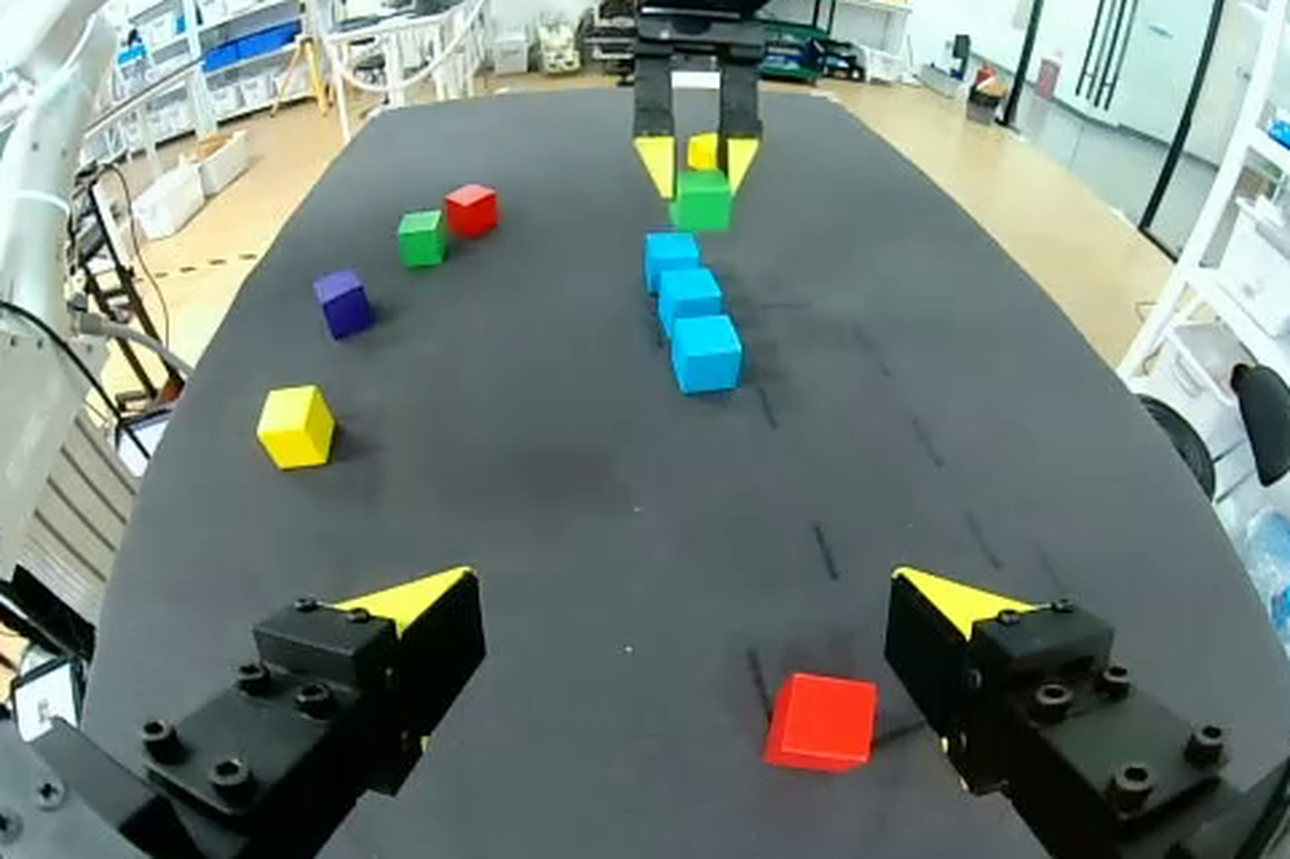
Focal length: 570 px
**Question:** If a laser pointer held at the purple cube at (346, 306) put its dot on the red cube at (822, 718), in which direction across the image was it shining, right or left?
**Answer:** right

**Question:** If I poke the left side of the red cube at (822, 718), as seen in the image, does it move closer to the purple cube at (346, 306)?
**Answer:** no

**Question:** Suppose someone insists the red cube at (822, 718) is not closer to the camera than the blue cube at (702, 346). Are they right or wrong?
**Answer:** wrong

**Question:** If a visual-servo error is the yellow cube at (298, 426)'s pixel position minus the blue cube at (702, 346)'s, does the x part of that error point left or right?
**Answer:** left

